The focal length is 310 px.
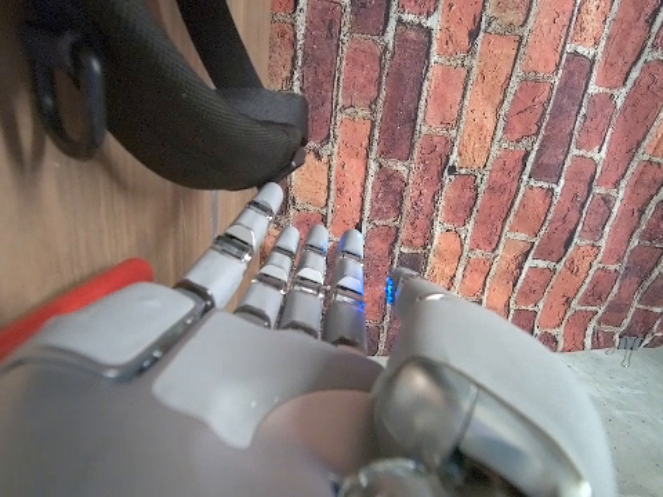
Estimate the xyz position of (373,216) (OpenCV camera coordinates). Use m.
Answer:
(0.078, -0.055, 0.573)

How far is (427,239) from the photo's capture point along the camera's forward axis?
0.596 meters

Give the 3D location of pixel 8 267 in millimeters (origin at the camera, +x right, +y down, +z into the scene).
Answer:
(-98, 5, 92)

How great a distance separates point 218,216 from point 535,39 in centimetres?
53.6

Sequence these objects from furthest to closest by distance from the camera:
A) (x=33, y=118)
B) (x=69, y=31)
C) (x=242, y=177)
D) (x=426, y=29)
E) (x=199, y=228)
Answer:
(x=426, y=29)
(x=199, y=228)
(x=242, y=177)
(x=33, y=118)
(x=69, y=31)

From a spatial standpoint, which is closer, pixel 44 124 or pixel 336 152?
pixel 44 124

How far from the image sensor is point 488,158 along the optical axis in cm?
54.8

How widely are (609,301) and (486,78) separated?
1.739 ft

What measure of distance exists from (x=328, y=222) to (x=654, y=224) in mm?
634

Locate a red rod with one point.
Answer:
[11, 344]

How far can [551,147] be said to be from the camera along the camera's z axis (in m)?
0.543

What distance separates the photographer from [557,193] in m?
0.573

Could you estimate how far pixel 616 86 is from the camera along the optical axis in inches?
20.59

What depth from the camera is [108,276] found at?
122mm

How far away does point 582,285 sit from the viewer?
0.651 m

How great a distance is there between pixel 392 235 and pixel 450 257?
12.9 centimetres

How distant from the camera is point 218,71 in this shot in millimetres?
165

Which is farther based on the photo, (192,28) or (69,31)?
(192,28)
